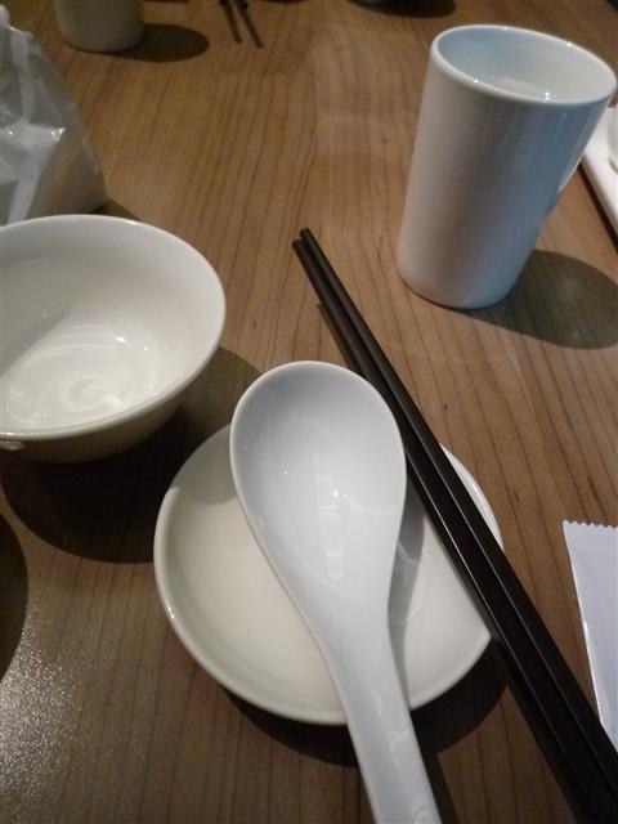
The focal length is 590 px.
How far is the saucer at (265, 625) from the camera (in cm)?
18.9
